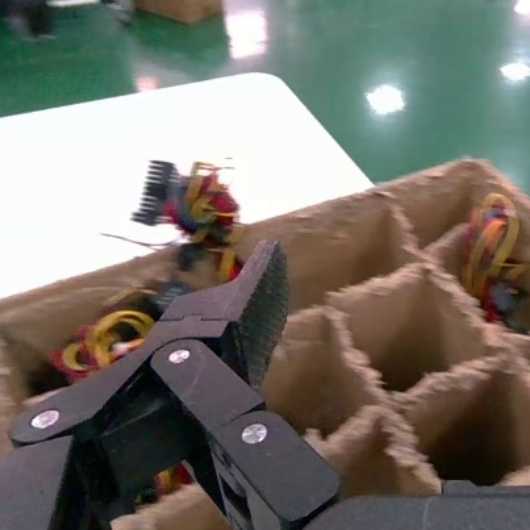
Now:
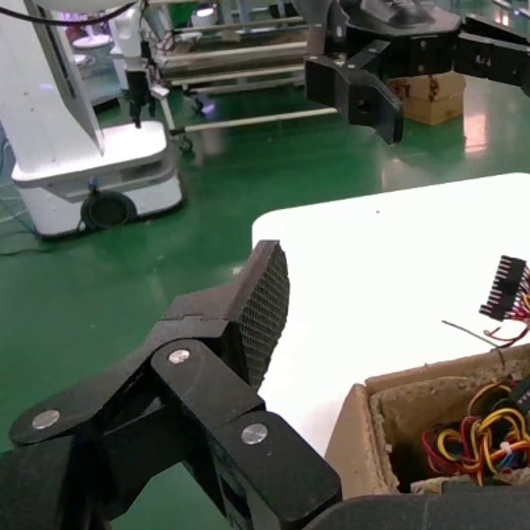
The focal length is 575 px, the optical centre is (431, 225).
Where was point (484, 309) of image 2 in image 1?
[136, 217]
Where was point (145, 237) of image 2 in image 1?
out of view
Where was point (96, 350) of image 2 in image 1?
out of view
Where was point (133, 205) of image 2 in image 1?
out of view
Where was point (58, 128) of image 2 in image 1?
out of view
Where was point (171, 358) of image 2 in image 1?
on the gripper
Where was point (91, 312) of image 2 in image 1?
out of view
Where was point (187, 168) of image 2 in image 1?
out of view
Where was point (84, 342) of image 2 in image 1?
out of view
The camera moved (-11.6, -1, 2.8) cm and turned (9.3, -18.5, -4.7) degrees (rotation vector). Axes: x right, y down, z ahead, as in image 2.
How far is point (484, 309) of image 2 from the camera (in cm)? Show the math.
Same point in image 1: (136, 217)
Lens distortion: small
With the camera's turn undone = (136, 217) rotated by (-9.3, 18.5, 4.7) degrees = (340, 293)
Parallax in x = 340 - 484 = -144 px
Pixels from centre = 340 - 431 = -91 px
Depth = (focal length × move right - pixels from centre × move ahead) / parallax = (575 × (-11.6) - (-91) × 2.8) / (-144) = (-6670 - (-254.8)) / (-144) = -6415.2 / (-144) = 44.5 cm
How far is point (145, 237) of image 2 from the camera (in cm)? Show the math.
Same point in image 1: out of view, so can't triangulate
Estimated depth ≈ 225.4 cm
